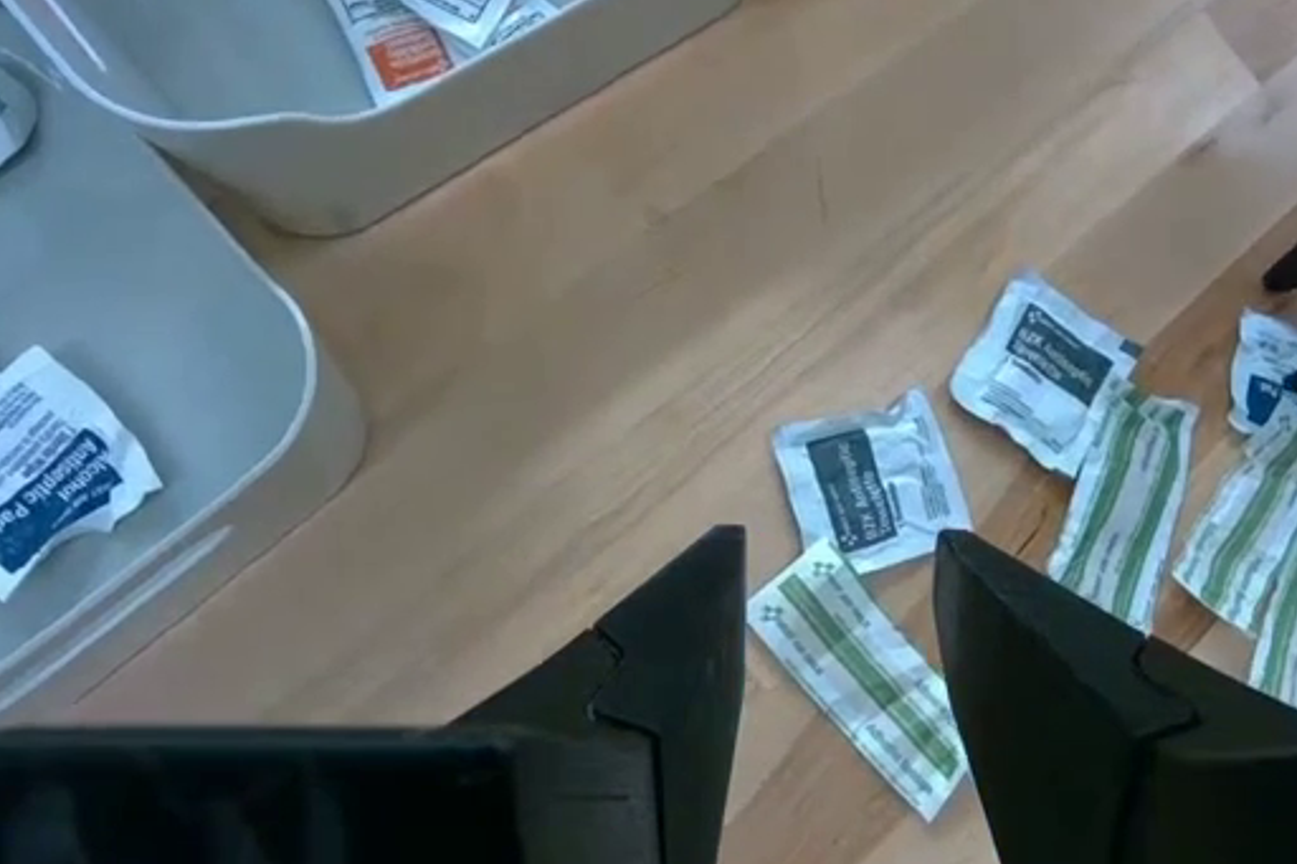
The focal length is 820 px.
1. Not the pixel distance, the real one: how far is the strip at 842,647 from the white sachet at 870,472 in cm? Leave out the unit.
5.4
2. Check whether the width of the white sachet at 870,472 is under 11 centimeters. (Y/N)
Y
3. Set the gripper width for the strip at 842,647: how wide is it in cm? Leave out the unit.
3.3
